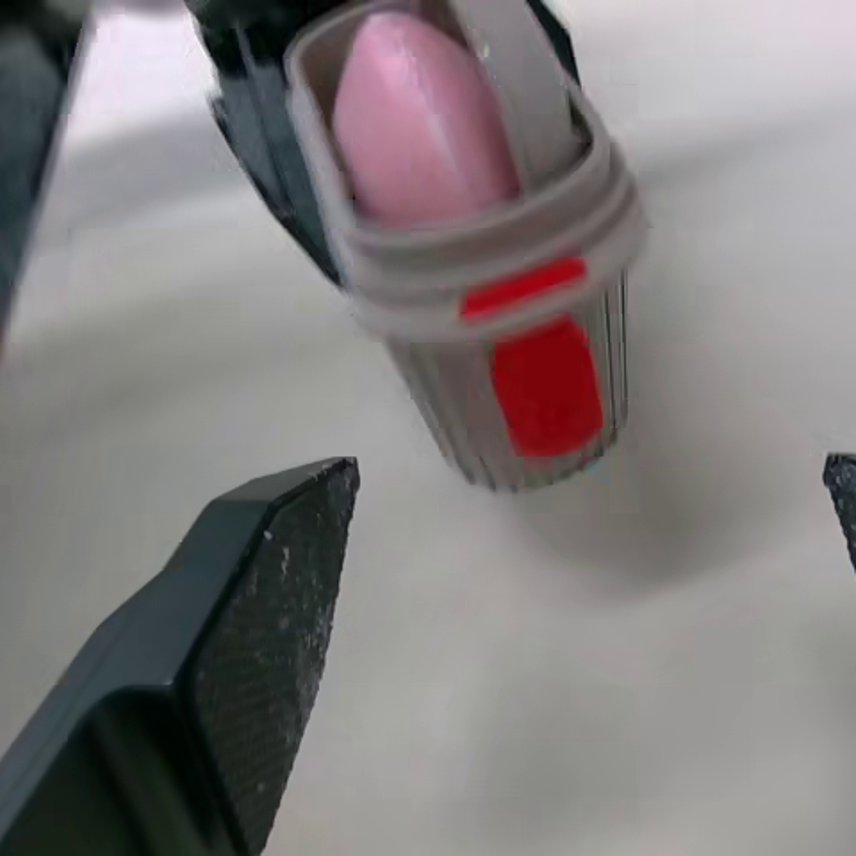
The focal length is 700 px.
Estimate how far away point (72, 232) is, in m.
0.309
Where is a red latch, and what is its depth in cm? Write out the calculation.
Pixel: (551, 386)
Endpoints: (498, 404), (596, 376)
Span in pixels = sqrt((596 - 498)^2 + (404 - 376)^2) = 102 px
Actual span: about 1.7 cm
Depth = focal length * actual span / span in pixels = 700 * 1.7 / 102 = 11.7 cm
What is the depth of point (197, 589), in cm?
6.2
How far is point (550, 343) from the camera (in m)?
0.111
